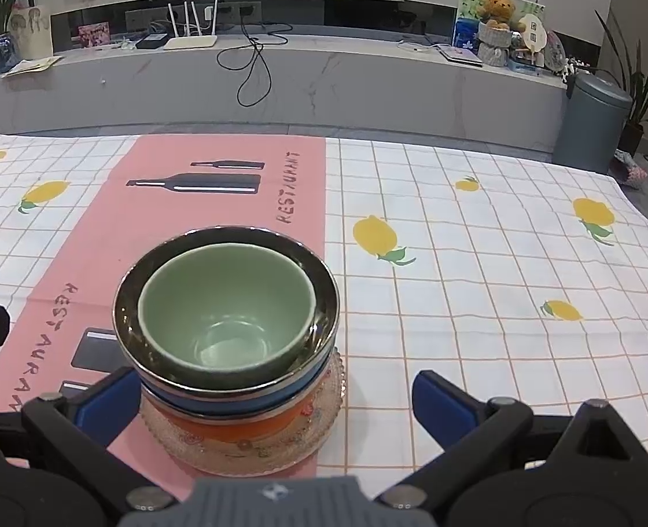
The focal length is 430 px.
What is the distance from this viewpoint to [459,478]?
6.3 cm

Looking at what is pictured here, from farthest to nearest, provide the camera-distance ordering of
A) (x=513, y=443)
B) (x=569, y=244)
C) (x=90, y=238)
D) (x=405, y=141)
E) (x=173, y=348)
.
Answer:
(x=405, y=141)
(x=569, y=244)
(x=90, y=238)
(x=173, y=348)
(x=513, y=443)

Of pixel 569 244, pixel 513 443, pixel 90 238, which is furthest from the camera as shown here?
pixel 569 244

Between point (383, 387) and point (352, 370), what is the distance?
2.9 cm

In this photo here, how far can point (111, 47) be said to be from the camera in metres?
1.46

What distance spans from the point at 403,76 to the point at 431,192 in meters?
1.08

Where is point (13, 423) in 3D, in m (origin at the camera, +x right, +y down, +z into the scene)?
(-0.066, 0.035, 0.072)

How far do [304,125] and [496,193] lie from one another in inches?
44.52

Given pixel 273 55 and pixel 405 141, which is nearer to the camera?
pixel 273 55

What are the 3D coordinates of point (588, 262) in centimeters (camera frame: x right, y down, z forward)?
(32.7, -0.2, 46.4)

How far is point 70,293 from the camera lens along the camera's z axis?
0.37 metres

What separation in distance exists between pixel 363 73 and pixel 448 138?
0.41 meters

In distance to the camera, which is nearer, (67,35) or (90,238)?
(90,238)

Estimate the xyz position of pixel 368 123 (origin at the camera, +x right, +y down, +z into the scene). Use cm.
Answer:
(17.2, -52.1, 156.9)

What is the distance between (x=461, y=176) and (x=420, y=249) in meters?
0.19

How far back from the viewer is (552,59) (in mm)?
1473

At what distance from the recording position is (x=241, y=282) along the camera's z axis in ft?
0.86

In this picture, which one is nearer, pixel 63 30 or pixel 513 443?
pixel 513 443

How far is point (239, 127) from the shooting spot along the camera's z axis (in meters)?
1.54

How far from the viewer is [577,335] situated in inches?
14.87

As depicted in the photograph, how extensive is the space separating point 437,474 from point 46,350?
368mm

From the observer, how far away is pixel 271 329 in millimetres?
259

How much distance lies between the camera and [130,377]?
0.388ft
